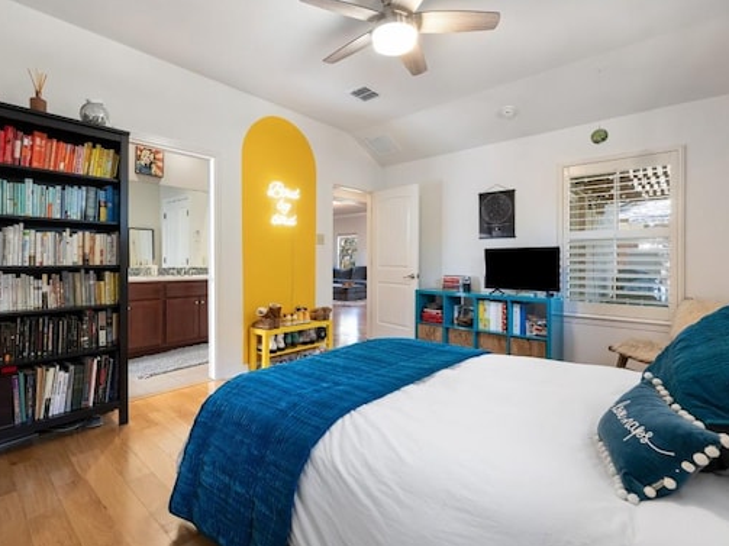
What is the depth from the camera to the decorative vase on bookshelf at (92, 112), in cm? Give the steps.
Opposite edges: (79, 112), (108, 112)
Physical size parallel to the image plane ≈ 19.1 cm
Size in pixels = 108 − 79 = 29 px
Focal length ≈ 390 px
Distance = focal length × physical size / size in pixels = 390 × 19.1 / 29 = 256.9 cm
